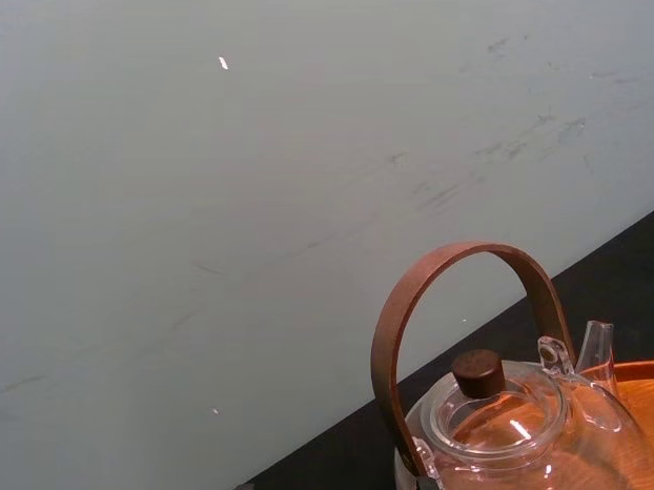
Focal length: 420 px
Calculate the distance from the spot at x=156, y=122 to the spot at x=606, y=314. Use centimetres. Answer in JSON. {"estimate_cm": 44.4}
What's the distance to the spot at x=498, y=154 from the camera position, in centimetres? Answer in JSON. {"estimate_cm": 45.7}
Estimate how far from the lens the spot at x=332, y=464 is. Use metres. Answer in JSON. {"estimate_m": 0.392}
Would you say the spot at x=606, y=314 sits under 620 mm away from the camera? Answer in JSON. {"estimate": true}
